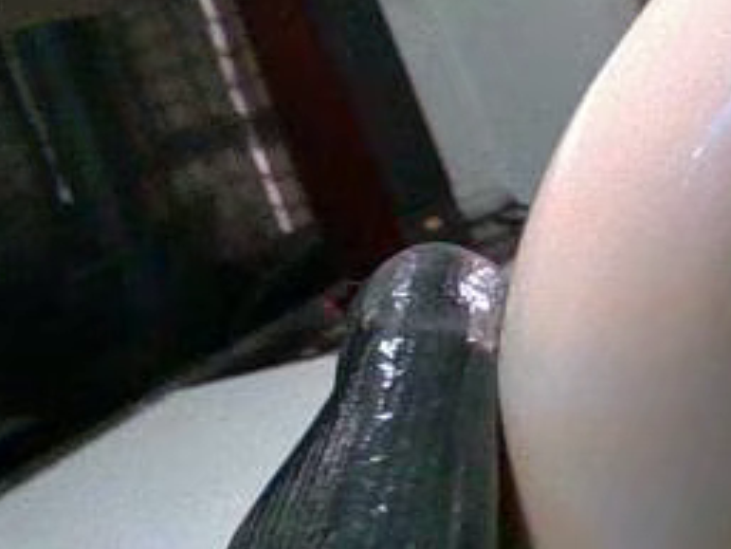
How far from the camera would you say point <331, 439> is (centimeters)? 6.7 centimeters
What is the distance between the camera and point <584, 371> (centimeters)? 6.6 centimeters
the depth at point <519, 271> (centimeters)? 7.3 centimeters
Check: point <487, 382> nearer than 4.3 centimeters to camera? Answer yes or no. no
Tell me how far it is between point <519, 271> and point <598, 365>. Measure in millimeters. 10 millimeters
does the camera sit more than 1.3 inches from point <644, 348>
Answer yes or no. yes
